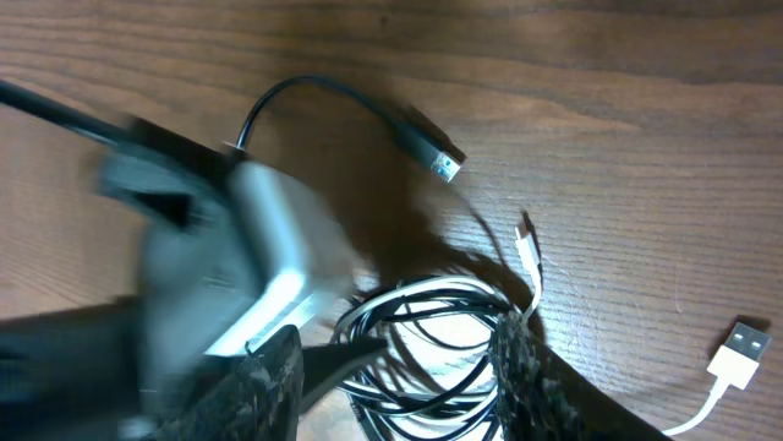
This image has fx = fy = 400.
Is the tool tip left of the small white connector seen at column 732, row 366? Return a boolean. true
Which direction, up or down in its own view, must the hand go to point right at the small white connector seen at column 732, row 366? down
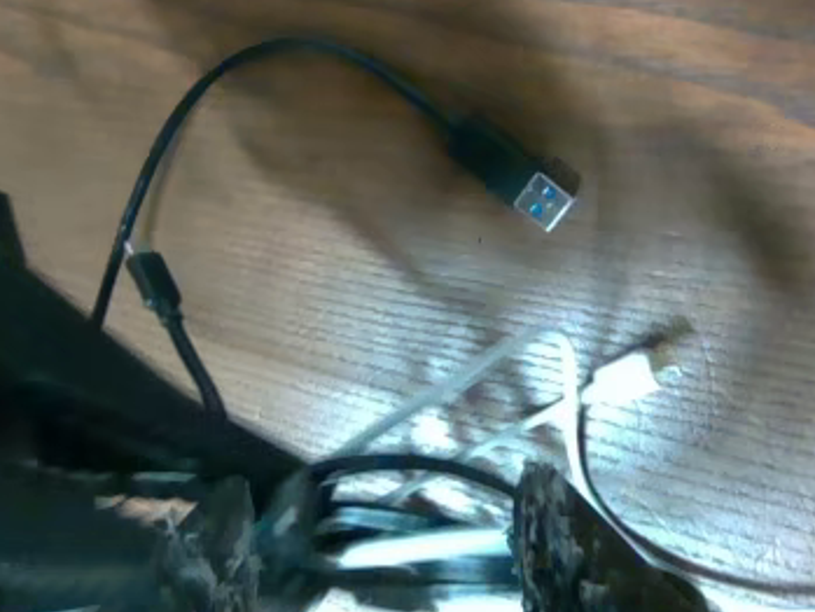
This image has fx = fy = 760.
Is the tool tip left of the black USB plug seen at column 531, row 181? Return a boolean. true
